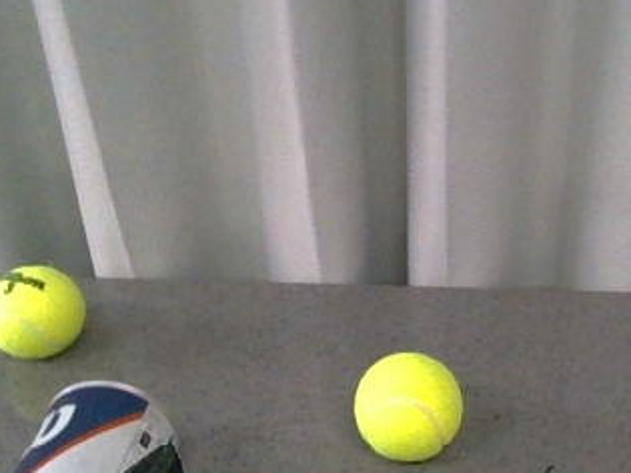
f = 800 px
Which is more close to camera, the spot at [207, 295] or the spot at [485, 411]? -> the spot at [485, 411]
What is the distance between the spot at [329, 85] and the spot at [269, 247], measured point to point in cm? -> about 16.8cm
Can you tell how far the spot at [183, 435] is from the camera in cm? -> about 54.1cm
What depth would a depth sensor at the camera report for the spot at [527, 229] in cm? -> about 69.4cm
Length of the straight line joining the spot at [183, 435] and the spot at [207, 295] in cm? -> about 18.9cm
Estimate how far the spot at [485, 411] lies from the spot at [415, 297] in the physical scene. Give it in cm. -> about 16.7cm
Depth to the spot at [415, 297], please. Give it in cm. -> about 68.6cm
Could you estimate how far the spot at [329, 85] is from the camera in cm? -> about 63.6cm
